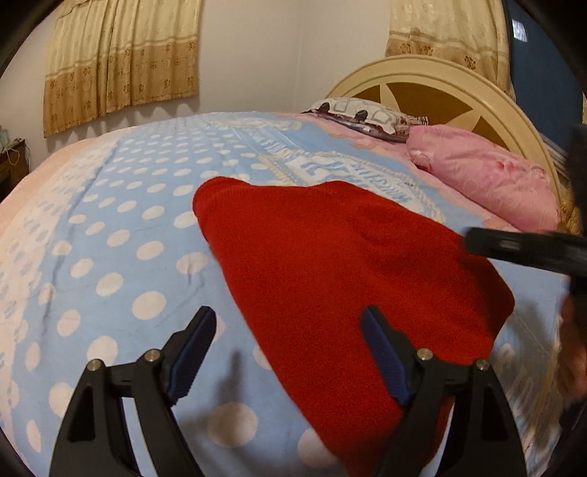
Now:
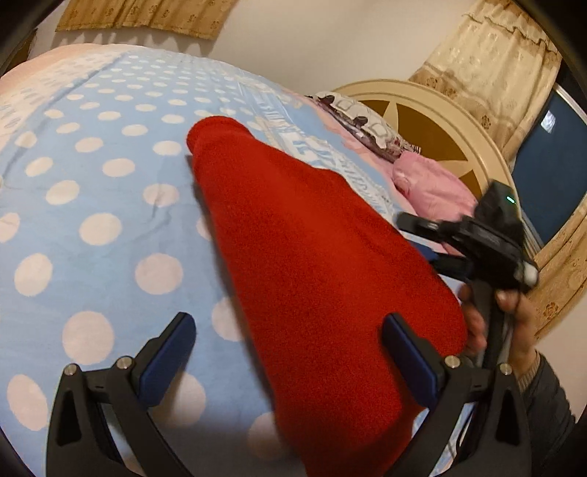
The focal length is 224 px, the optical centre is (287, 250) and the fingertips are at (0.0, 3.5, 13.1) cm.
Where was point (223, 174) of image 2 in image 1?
[224, 232]
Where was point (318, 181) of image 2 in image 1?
[316, 199]
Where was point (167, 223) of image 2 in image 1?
[203, 285]
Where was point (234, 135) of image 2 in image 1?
[227, 192]
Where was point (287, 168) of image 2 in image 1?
[282, 201]
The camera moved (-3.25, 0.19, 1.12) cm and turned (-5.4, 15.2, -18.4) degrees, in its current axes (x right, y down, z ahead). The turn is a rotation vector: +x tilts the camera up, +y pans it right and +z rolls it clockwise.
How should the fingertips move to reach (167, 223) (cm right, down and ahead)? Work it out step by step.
Same point in image 1: (203, 285)
Lens distortion: too large to triangulate
Depth by eye ≈ 13.8 cm
Right of the camera ≈ -8.2 cm
Down from the camera ≈ -1.9 cm
Offset = (right, down, depth) − fingertips = (-8.2, -1.9, 13.8) − (0.0, 3.5, 13.1) = (-8.2, -5.4, 0.7) cm
Would closing now pinch that exact spot? no
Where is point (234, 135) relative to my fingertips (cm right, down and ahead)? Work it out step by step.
Same point in image 1: (227, 192)
Lens distortion: too large to triangulate
Depth by eye ≈ 16.6 cm
Right of the camera ≈ -4.4 cm
Down from the camera ≈ -9.6 cm
Offset = (right, down, depth) − fingertips = (-4.4, -9.6, 16.6) − (0.0, 3.5, 13.1) = (-4.4, -13.1, 3.5) cm
Would closing now pinch that exact spot? no
